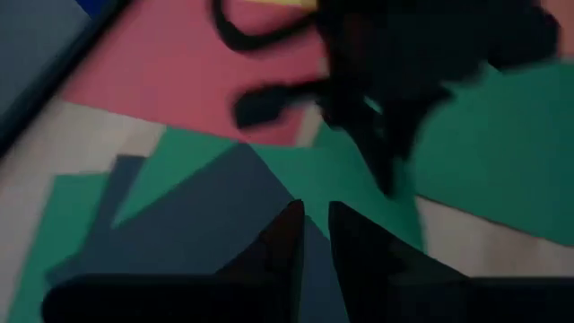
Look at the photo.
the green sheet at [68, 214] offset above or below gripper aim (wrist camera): 4 inches down.
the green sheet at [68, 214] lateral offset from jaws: 10 inches left.
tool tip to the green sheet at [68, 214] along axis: 7 inches.
